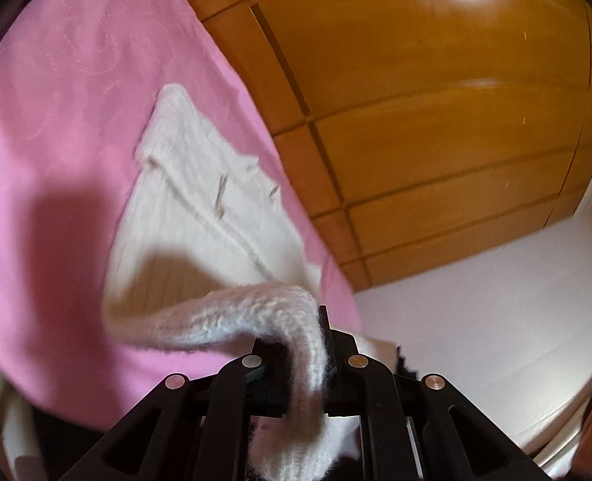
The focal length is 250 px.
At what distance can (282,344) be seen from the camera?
0.306 feet

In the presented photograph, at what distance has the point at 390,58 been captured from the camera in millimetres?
471

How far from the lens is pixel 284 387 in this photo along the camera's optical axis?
7.6 centimetres

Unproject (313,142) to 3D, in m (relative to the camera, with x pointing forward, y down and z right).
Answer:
(0.675, -0.283, 0.049)

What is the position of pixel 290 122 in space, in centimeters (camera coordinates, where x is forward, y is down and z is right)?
(62.1, -32.0, -1.8)

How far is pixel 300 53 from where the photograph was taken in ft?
1.53

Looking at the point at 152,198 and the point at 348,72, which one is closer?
the point at 152,198

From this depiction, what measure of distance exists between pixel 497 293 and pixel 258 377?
1626 mm

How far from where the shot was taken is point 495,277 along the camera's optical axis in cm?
116.0

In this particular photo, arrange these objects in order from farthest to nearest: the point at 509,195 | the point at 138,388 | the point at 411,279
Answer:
1. the point at 411,279
2. the point at 509,195
3. the point at 138,388

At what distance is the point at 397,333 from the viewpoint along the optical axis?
4.172ft

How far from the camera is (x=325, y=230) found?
0.99 m

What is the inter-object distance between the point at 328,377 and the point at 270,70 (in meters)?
0.63

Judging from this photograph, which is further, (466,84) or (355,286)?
(355,286)

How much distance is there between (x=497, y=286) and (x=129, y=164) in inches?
67.17

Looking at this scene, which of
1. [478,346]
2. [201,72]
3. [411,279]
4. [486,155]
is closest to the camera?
[201,72]

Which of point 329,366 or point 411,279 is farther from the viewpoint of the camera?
point 411,279

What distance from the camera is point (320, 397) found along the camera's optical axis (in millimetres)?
73

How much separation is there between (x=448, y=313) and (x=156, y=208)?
4.883ft

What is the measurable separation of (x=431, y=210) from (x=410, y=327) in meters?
0.71

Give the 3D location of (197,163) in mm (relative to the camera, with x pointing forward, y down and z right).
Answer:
(287, -98, -124)

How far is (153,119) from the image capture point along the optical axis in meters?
0.22

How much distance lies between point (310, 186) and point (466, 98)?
0.60m
